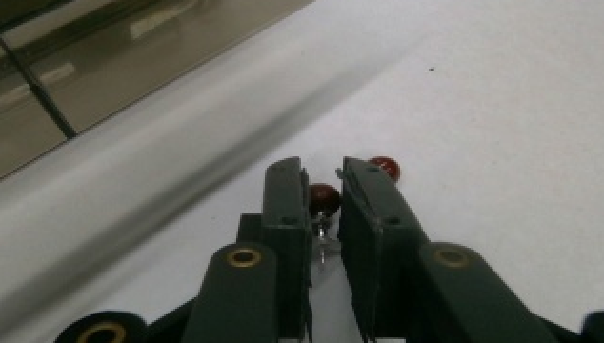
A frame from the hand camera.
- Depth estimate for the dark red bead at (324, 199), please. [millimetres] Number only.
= 95
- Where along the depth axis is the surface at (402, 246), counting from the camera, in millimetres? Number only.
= 73
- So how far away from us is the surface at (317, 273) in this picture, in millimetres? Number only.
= 100
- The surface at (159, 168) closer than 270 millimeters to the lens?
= yes
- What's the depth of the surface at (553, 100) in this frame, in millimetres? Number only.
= 143
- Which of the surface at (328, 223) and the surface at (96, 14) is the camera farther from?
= surface at (328, 223)
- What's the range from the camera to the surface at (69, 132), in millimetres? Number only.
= 79
